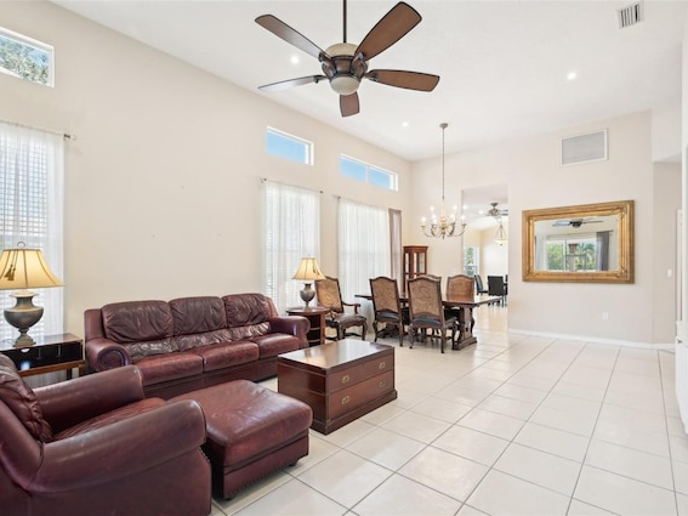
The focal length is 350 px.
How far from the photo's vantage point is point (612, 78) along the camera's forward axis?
4465 millimetres

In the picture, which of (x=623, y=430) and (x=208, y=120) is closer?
(x=623, y=430)

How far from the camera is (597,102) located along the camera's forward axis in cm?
514

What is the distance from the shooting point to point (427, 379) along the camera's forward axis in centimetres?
397

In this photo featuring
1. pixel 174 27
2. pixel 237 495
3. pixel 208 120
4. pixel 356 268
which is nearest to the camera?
pixel 237 495

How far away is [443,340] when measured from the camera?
16.7 ft

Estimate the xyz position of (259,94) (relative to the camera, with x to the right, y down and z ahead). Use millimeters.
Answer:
(-1196, -2313, 4996)

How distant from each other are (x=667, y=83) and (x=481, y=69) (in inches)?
102

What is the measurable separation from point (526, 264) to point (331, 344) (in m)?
4.63

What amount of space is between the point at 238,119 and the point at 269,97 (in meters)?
0.66

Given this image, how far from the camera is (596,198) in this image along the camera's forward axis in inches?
229

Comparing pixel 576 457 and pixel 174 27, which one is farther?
pixel 174 27

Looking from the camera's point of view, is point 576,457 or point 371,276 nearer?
point 576,457

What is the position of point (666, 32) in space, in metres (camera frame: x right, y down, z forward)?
(3.27, -2.28, 3.54)

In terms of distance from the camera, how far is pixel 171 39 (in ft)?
12.4

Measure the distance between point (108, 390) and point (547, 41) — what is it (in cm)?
497

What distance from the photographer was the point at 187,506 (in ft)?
5.59

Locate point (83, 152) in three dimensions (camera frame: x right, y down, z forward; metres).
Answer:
(-2.52, -1.02, 3.44)

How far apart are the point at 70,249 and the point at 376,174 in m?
5.44

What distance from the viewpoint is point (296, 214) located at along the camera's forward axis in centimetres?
543

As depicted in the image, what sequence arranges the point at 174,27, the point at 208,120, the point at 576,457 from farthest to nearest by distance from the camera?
the point at 208,120 → the point at 174,27 → the point at 576,457

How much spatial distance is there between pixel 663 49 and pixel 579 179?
7.93ft

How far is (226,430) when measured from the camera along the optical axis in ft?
6.41
